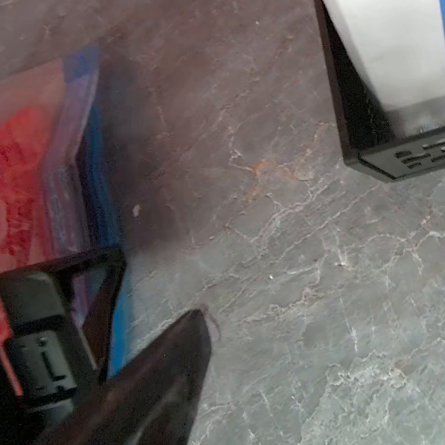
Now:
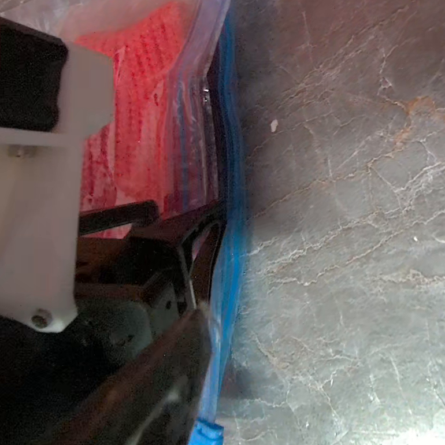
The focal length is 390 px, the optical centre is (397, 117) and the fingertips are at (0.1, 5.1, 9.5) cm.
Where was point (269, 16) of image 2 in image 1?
[126, 114]
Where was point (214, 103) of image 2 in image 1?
[85, 185]
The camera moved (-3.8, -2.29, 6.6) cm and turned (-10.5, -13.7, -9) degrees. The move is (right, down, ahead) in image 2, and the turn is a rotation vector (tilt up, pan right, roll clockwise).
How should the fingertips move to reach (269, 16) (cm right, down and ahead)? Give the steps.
Same point in image 1: (126, 114)
Lens distortion: small
With the camera's turn undone = (126, 114) rotated by (10.5, 13.7, 9) degrees = (250, 15)
Disparity in x = 250 - 269 = -19 px
Pixels from centre = 250 - 397 = -147 px
Depth = (focal length * move right - pixels from centre * move ahead) / disparity = (390 * (-3.8) - (-147) * 6.6) / (-19) = (-1482 - (-970.2)) / (-19) = -511.8 / (-19) = 26.9 cm
Right of the camera ~ -8.8 cm
Down from the camera ~ -6.5 cm
Offset = (right, down, depth) - fingertips = (-8.8, -6.5, 26.9) - (0.1, 5.1, 9.5) = (-8.9, -11.6, 17.4) cm
Between the fingers? no
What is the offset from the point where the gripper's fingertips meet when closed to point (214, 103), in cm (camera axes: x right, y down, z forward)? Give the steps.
Same point in image 1: (85, 185)
Lens distortion: small, but non-square pixels can throw off triangulation
Estimated depth ~ 25.9 cm
Right of the camera = (x - centre x) * depth / focal length = (214 - 397) * 25.9 / 390 = -12.2 cm
Down from the camera = (y - centre y) * depth / focal length = (103 - 117) * 25.9 / 390 = -0.9 cm
Offset = (right, down, depth) - fingertips = (-12.2, -0.9, 25.9) - (0.1, 5.1, 9.5) = (-12.3, -6.0, 16.4) cm
Between the fingers? no
